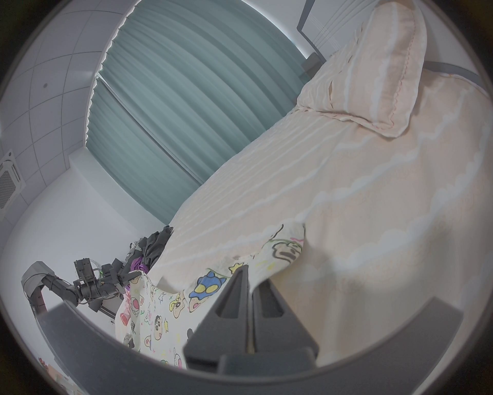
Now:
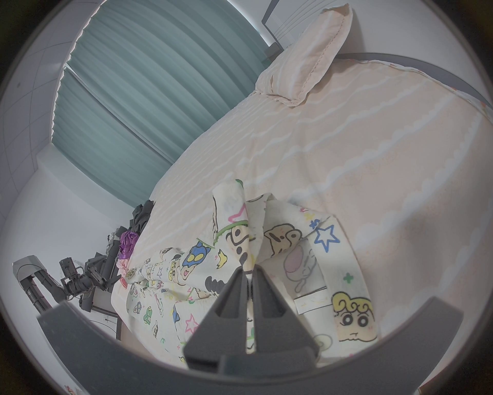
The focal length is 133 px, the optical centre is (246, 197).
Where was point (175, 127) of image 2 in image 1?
[206, 147]
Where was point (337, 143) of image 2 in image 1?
out of view
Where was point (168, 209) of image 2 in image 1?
[175, 261]
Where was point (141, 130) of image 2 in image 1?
[171, 147]
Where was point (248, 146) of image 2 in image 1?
[309, 218]
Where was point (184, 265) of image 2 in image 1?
moved
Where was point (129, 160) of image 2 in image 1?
[159, 175]
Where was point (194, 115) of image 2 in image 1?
[226, 135]
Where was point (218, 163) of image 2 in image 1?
[246, 227]
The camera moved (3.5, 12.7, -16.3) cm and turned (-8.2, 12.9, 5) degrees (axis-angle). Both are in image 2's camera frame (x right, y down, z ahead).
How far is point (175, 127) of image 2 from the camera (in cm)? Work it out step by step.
Match in image 1: (206, 147)
Lens distortion: too large to triangulate
Depth ≈ 133.9 cm
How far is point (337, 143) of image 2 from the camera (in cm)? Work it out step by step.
Match in image 1: out of view, so can't triangulate
Depth ≈ 16.0 cm
